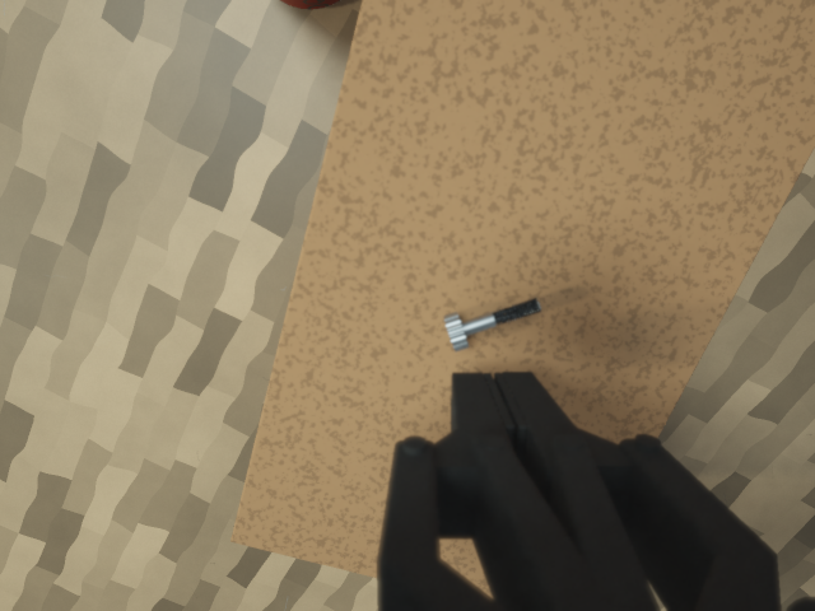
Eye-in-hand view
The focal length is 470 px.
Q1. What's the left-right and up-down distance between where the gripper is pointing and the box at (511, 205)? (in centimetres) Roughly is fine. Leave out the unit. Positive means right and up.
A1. (1, 5)

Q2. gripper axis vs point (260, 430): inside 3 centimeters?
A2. nope

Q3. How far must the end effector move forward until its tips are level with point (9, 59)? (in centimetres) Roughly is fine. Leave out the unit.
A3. 12

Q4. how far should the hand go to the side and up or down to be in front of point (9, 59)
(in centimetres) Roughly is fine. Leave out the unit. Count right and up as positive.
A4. (-20, 11)

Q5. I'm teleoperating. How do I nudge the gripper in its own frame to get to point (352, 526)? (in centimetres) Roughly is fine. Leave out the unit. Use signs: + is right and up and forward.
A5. (-4, -7, 3)

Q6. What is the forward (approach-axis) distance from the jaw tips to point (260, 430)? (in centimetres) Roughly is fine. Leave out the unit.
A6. 3

